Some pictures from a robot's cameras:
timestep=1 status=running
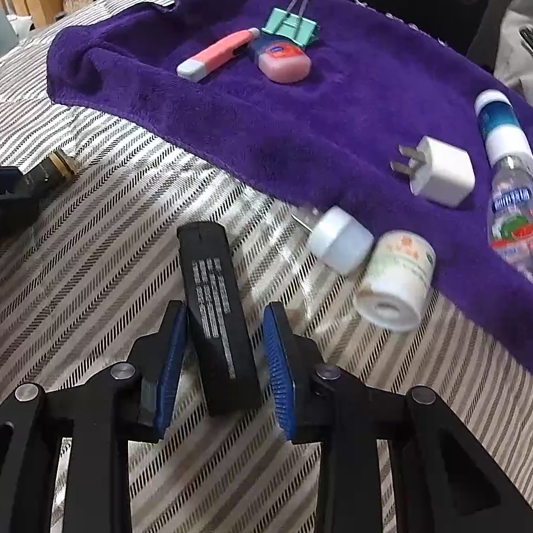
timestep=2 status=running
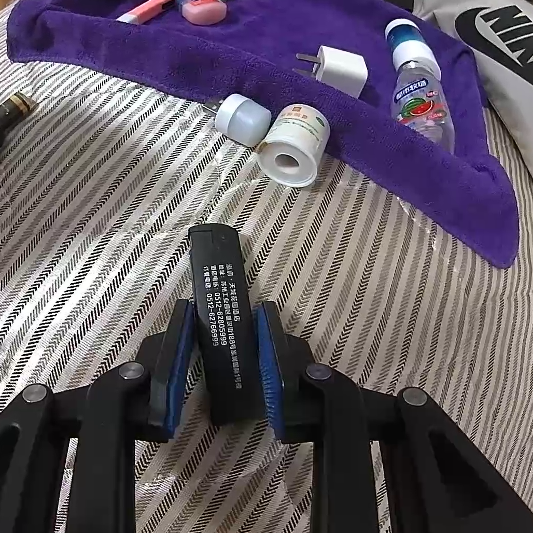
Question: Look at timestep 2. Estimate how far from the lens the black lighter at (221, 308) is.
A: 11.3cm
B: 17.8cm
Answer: A

